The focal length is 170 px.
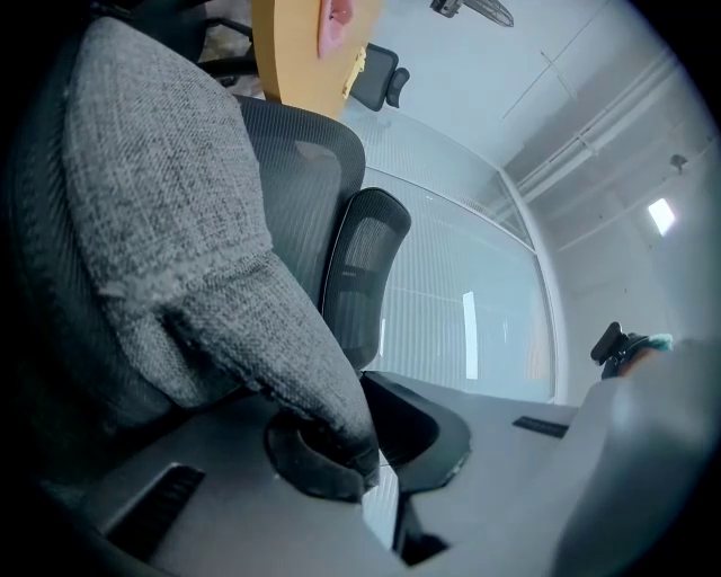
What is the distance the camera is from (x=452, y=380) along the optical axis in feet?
1.628

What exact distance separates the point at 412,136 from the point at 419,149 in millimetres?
184

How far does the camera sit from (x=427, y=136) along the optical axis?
42.28 inches

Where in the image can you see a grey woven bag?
(169, 224)

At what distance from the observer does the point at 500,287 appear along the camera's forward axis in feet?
2.353

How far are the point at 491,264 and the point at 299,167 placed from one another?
36.64 inches

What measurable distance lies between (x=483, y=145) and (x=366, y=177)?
1.773m

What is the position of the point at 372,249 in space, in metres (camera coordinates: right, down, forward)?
(0.019, -0.067, 0.311)

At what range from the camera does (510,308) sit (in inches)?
27.73

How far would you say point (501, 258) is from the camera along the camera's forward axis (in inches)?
31.48

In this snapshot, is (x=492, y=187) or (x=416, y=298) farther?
(x=492, y=187)

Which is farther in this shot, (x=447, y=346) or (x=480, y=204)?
(x=480, y=204)

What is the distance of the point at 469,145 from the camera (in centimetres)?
130.4

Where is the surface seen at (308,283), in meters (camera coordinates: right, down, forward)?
(-0.084, -0.004, 0.258)

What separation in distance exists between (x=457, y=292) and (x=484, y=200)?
0.904 meters

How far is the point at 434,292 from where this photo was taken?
1.890ft

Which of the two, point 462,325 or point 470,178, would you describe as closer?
point 462,325

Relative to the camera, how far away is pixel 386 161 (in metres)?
0.744
